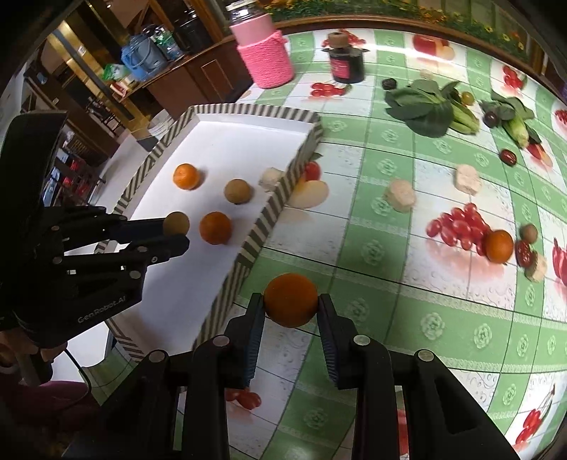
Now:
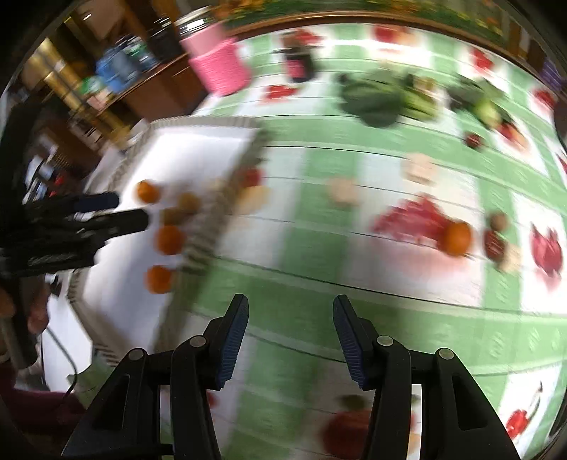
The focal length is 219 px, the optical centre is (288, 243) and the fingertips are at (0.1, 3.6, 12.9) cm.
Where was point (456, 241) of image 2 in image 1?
[498, 248]
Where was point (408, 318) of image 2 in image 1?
[453, 317]
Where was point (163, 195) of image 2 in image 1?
[206, 180]
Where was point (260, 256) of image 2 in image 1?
[316, 250]
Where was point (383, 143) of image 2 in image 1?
[430, 151]
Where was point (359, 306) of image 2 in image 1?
[411, 303]
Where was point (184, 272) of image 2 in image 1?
[236, 262]
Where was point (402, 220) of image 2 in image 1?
[450, 225]
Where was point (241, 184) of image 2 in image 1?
[297, 177]
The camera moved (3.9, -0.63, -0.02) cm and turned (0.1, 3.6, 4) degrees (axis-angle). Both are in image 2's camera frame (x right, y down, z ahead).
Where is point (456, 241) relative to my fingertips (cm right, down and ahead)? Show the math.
Same point in image 1: (498, 248)
Lens distortion: too large to triangulate
Depth: about 13.6 cm
Right of the camera: about 13.3 cm
Down from the camera: about -0.2 cm
From the fingertips = (right, down, depth) - fingertips = (13.3, -0.2, 13.6) - (0.1, 3.6, 12.9) = (13.2, -3.8, 0.7) cm
Is that point where the fingertips would close? no
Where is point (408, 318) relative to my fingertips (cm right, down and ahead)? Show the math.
Same point in image 1: (453, 317)
Lens distortion: too large to triangulate
Depth: about 14.7 cm
Right of the camera: about 9.5 cm
Down from the camera: about 6.0 cm
From the fingertips = (right, down, depth) - fingertips = (9.5, 6.0, 14.7) - (0.1, 3.6, 12.9) = (9.4, 2.4, 1.8) cm
Is that point where the fingertips would close? no
